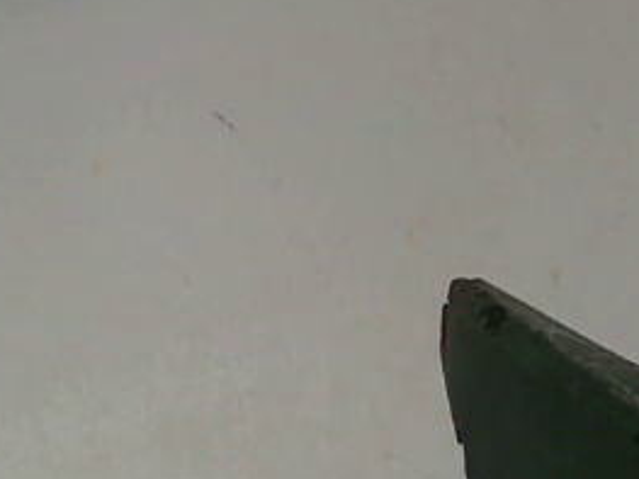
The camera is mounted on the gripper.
Q: How far does the point at x=613, y=125 lie from the point of view of this shot, in mm?
A: 392 mm
Q: How far does the point at x=428, y=190 lie from the point of view of this shot, in mm?
A: 357 mm
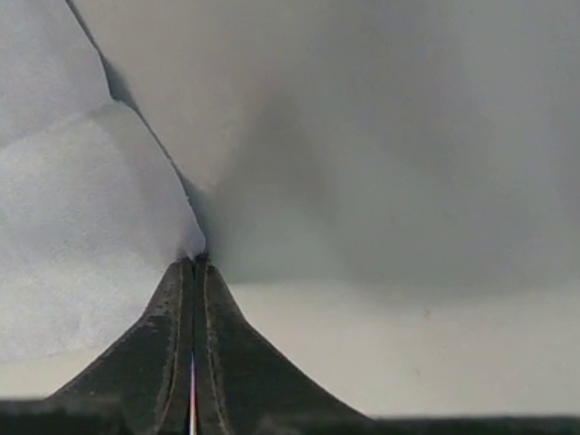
Q: How far does the point at x=171, y=127 lie from the point of view of this shot, in mm?
A: 134 mm
Q: How far does the point at x=402, y=200 lie from the point of view of this shot, in mm?
A: 128 mm
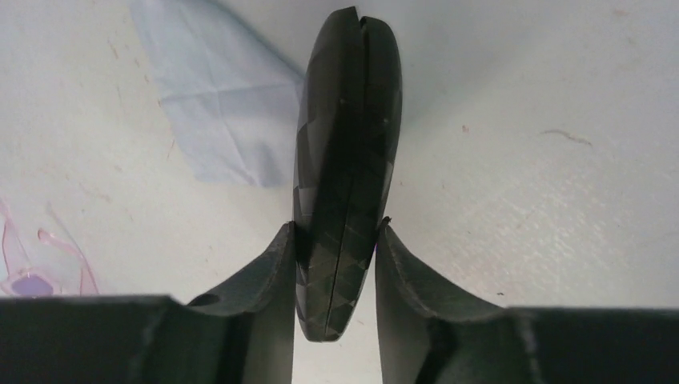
Q: How far does the point at x=361, y=350 lie from the point of view of this shot, in mm?
A: 262 mm
Q: How far does the point at x=80, y=363 lie from the point of view of this shot, in mm?
A: 29 mm
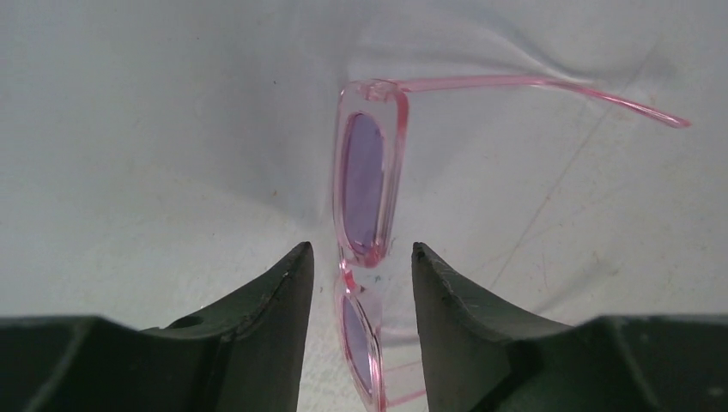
Q: How far does the point at x=457, y=21 lie from the point of view of this shot, in mm?
A: 134 mm
Q: How far does the point at x=691, y=191 lie from the point of view of this shot, in mm?
A: 202 mm
